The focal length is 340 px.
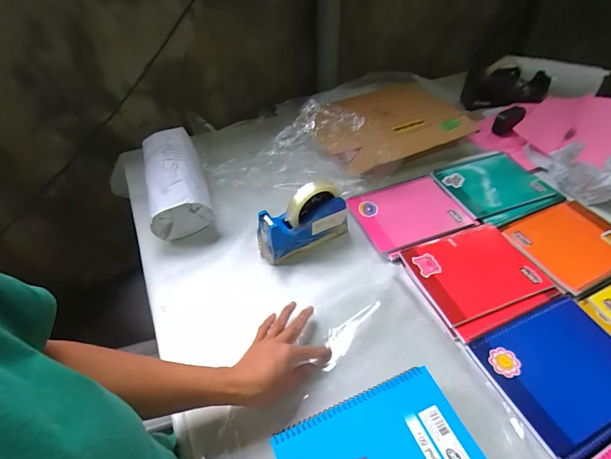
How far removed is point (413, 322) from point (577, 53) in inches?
51.70

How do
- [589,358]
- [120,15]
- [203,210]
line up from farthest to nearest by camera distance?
[120,15]
[203,210]
[589,358]

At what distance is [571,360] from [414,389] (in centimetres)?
24.4

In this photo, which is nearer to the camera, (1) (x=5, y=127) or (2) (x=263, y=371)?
(2) (x=263, y=371)

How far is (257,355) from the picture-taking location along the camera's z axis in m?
0.430

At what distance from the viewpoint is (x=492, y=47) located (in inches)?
44.84

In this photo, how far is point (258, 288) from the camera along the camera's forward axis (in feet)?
1.873

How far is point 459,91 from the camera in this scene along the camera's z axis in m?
0.973

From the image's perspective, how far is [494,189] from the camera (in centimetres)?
70.6

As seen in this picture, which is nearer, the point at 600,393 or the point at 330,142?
the point at 600,393

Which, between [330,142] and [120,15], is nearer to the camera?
[330,142]

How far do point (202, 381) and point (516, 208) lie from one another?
635 mm

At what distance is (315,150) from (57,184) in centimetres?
72.1

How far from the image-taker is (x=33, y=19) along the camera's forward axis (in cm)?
71.5

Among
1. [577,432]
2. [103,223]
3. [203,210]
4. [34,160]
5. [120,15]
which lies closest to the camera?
[577,432]

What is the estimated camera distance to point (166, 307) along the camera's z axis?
1.792 feet

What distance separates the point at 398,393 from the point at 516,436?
0.161 metres

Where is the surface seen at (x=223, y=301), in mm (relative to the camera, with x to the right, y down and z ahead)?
(-134, 119, 562)

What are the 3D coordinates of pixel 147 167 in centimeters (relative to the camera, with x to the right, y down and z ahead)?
(-30.7, -12.0, 66.5)

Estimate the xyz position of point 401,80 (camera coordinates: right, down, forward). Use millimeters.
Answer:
(256, -395, 909)

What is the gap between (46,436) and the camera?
0.186 m

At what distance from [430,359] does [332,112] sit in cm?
44.7

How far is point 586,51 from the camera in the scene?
1.214m
